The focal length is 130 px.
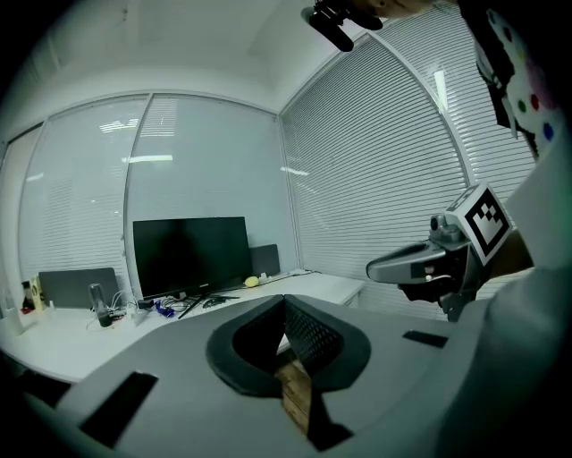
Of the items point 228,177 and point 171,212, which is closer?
point 171,212

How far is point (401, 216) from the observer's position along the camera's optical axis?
530mm

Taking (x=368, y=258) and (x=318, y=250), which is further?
(x=318, y=250)

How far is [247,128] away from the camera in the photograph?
1.00 metres

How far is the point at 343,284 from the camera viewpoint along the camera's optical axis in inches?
27.56

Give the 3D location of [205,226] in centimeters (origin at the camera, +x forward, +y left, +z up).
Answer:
(66.1, 42.9, 1.1)

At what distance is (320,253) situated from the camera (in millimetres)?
978

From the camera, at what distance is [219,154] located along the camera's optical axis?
0.86 meters

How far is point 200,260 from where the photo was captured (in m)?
0.62

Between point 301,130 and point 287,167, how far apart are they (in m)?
0.36

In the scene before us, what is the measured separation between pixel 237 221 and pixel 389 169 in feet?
2.93

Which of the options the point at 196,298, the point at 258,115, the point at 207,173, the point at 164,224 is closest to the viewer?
the point at 164,224

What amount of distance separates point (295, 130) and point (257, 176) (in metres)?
0.57

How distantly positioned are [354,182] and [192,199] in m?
1.00

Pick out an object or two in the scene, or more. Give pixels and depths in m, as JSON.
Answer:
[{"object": "black monitor", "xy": [190, 253], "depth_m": 0.592}]

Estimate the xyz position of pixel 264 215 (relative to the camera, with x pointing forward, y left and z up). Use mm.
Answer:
(1040, 165, 107)

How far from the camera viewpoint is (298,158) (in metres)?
1.08

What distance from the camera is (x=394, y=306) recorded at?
55.3 cm
